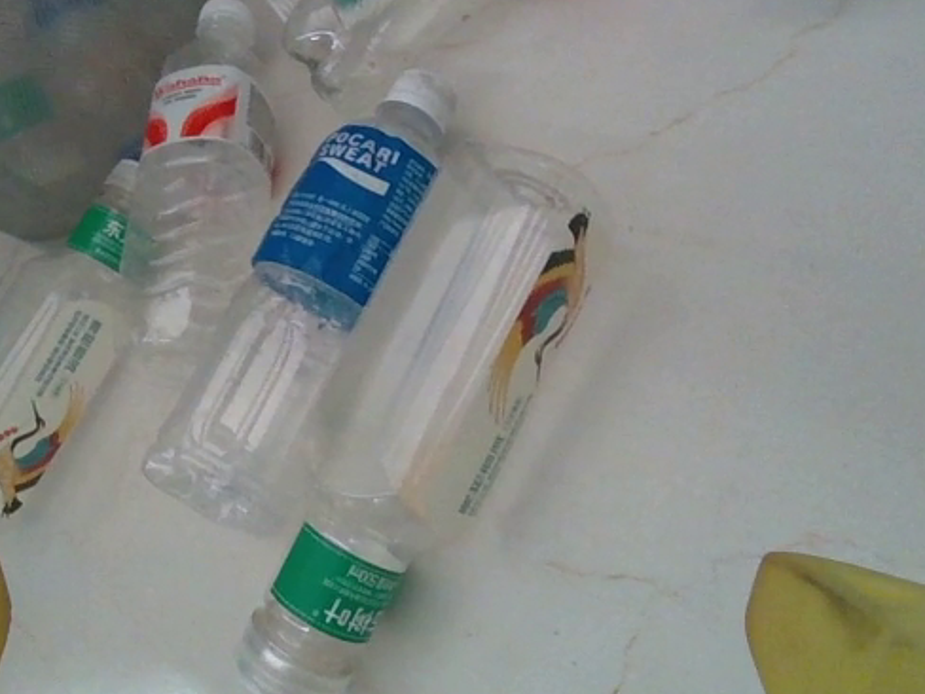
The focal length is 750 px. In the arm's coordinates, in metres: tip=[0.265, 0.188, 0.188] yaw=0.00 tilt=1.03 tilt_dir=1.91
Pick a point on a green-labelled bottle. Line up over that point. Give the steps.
Green-labelled bottle: at (429, 435)
Spot straight below the gripper: (646, 657)
Gap right in the picture ≈ -0.047 m
Gap up in the picture ≈ 0.063 m
Picture right, in the arm's axes = (cos(yaw), sin(yaw)) = (cos(0.00), sin(0.00)) = (1.000, 0.000)
Picture up, in the arm's axes = (-sin(yaw), cos(yaw)) = (0.000, 1.000)
Move = gap right × picture right + gap up × picture up = -0.047 × (1.000, 0.000) + 0.063 × (0.000, 1.000) = (-0.047, 0.063) m
Target = tip + move = (0.265, 0.188) + (-0.047, 0.063) = (0.218, 0.251) m
Length of the move = √((-0.047)² + 0.063²) = 0.079 m
Lined up before the move (within 0.02 m)? 0.079 ≥ 0.02, so no
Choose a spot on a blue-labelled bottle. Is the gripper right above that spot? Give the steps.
Blue-labelled bottle: at (334, 245)
Spot straight below the gripper: (646, 657)
Gap right in the picture ≈ -0.083 m
Gap up in the picture ≈ 0.143 m
Picture right, in the arm's axes = (cos(yaw), sin(yaw)) = (cos(0.00), sin(0.00)) = (1.000, 0.000)
Picture up, in the arm's axes = (-sin(yaw), cos(yaw)) = (0.000, 1.000)
Move = gap right × picture right + gap up × picture up = -0.083 × (1.000, 0.000) + 0.143 × (0.000, 1.000) = (-0.083, 0.143) m
Target = tip + move = (0.265, 0.188) + (-0.083, 0.143) = (0.182, 0.331) m
Length of the move = √((-0.083)² + 0.143²) = 0.165 m
Lined up (within 0.02 m)? 0.165 ≥ 0.02, so no
